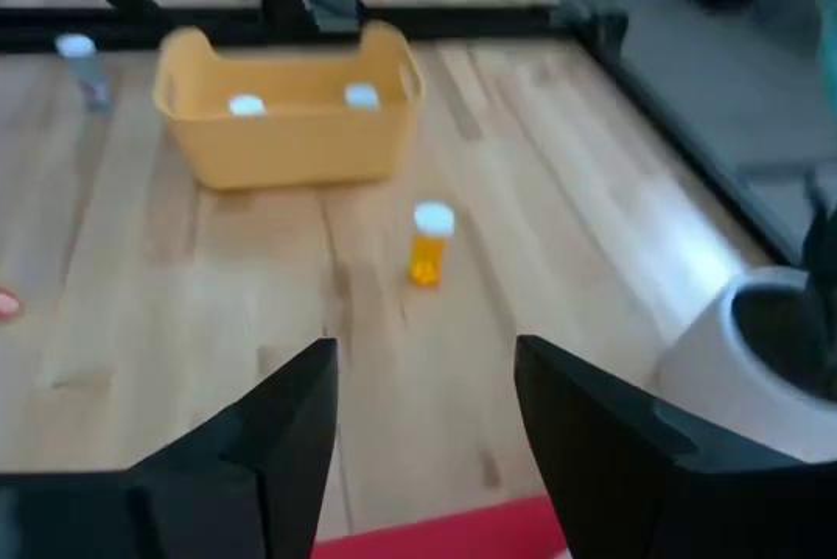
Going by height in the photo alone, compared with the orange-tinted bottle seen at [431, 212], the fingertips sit lower.
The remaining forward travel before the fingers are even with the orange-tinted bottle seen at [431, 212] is 22.6 centimeters.
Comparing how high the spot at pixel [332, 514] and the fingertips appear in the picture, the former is lower.
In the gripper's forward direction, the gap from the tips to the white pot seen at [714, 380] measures 14.4 centimeters.
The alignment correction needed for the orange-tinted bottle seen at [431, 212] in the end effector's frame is 1.6 centimeters right and 2.1 centimeters down.
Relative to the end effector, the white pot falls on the right.
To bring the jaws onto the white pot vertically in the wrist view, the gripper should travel 9.5 centimeters down.
